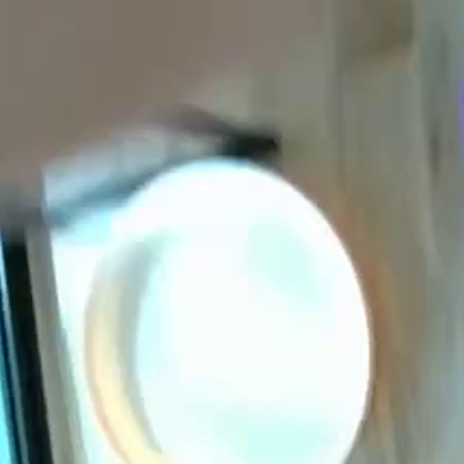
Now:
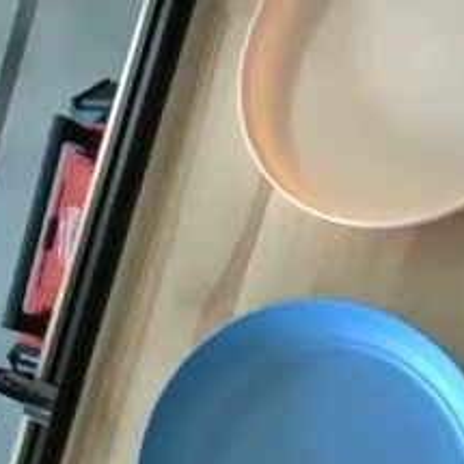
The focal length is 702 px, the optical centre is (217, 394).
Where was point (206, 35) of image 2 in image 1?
[54, 348]
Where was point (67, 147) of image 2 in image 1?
hidden
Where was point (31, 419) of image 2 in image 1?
out of view
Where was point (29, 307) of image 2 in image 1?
out of view
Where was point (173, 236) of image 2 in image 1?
out of view
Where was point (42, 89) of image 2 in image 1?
out of view
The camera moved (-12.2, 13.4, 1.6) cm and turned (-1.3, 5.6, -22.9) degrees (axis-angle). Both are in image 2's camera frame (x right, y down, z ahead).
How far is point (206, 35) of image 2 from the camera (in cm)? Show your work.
Same point in image 1: (54, 348)
Lens distortion: small
Without the rotation = (54, 348) rotated by (1.3, -5.6, 22.9) degrees = (16, 256)
Parallax in y = 256 − 35 = 221 px
Pixels from centre = 256 − 394 = -138 px
Depth = (focal length × move down − pixels from centre × move ahead) ÷ parallax = (702 × 13.4 − (-138) × 1.6) ÷ 221 = (9406.8 − (-220.8)) ÷ 221 = 9627.6 ÷ 221 = 43.6 cm
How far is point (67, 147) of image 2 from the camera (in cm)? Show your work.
Same point in image 1: hidden, so can't triangulate
Estimated depth ≈ 108.2 cm
